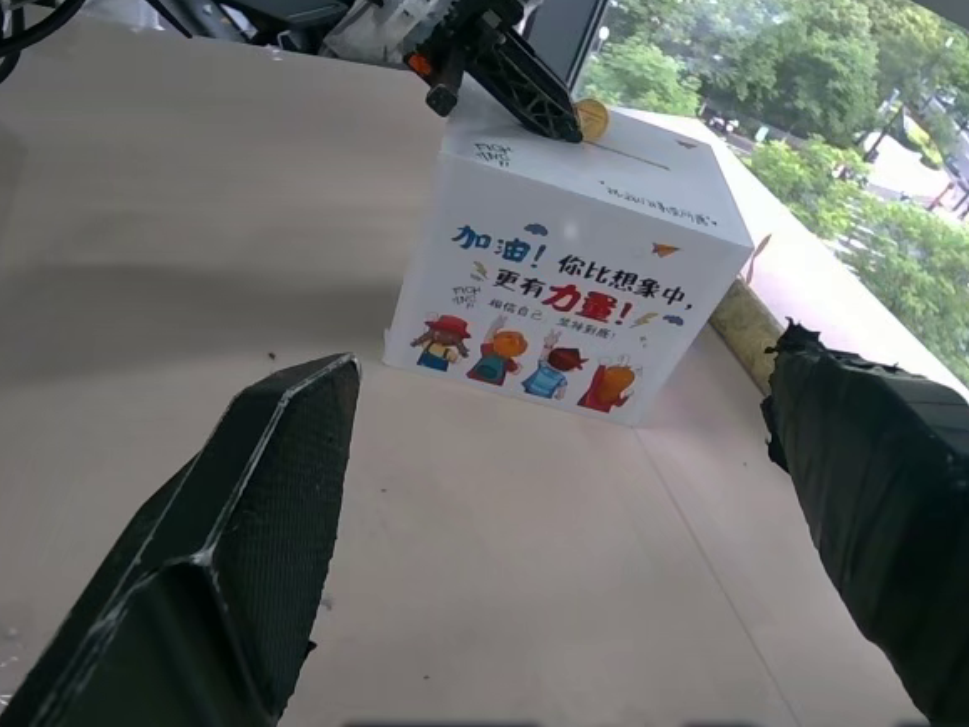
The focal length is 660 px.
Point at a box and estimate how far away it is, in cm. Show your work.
Position in the image: (571, 265)
Opposite edges: (428, 216), (717, 301)
Size in pixels = sqrt((717 - 428)**2 + (301 - 216)**2) = 301 px
Physical size ~ 15.7 cm
Distance from the camera = focal length * physical size / size in pixels = 660 * 15.7 / 301 = 34.4 cm
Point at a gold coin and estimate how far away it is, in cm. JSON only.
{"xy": [594, 116], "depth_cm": 37.2}
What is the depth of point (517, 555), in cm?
33.1
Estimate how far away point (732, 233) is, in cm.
33.3
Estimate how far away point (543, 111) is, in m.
0.344
